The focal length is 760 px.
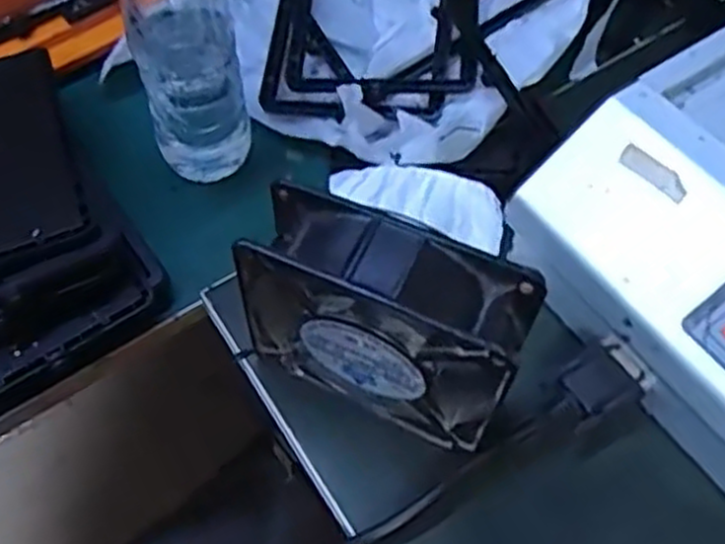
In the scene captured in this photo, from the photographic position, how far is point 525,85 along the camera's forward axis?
0.476 m

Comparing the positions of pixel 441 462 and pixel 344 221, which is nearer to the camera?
pixel 344 221

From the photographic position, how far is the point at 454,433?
1.206ft

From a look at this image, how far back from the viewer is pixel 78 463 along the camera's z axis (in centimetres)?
116.3

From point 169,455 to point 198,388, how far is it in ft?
0.387

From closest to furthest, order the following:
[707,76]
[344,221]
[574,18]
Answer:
[344,221]
[707,76]
[574,18]

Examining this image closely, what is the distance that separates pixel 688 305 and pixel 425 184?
0.165 meters

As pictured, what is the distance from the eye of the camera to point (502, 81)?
0.456m

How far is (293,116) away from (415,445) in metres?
0.218

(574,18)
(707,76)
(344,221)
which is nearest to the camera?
(344,221)

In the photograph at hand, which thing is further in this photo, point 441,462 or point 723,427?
point 441,462

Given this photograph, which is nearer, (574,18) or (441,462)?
(441,462)

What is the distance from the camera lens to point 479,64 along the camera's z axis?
458mm

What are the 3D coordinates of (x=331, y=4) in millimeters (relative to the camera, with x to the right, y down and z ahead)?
(-23, -188, 518)

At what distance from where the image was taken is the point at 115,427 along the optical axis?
1.167 m

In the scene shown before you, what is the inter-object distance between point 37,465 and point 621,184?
41.99 inches

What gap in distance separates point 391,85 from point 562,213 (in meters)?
0.165

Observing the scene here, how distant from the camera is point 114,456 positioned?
1175 millimetres

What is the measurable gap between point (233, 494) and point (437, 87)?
35.0 centimetres

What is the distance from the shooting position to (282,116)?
48.3 centimetres

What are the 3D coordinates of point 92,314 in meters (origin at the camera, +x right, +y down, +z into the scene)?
(-0.146, 0.023, 0.396)

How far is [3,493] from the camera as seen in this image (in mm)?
1126

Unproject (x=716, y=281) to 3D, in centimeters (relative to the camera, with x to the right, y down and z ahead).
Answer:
(13.7, 0.2, 32.0)
